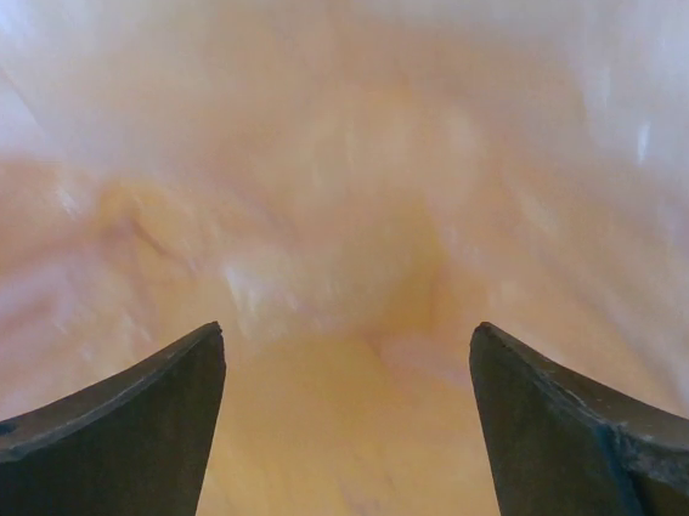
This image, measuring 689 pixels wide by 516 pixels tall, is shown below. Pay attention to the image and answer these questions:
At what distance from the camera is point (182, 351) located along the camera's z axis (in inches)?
4.62

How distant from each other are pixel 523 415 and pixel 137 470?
0.073m

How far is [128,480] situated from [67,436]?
19 mm

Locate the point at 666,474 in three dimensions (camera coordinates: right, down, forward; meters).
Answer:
(0.036, 0.024, 0.056)

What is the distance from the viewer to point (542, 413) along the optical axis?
94mm

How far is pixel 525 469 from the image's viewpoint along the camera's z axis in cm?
10.3

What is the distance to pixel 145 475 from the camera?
9.3 cm

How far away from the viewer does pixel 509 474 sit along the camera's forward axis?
0.370 feet

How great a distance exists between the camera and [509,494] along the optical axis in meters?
0.113

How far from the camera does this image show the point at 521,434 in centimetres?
10.5

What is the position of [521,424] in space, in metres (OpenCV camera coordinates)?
(0.036, 0.034, 0.105)

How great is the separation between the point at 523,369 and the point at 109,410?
0.077 metres

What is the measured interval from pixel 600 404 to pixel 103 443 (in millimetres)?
79

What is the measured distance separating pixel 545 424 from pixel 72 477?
0.076m

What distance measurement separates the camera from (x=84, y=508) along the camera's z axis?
7.2 centimetres

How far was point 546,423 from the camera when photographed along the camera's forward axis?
0.303 feet

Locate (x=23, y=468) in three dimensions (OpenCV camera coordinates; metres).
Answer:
(-0.037, 0.024, 0.059)

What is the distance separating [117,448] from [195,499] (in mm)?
47
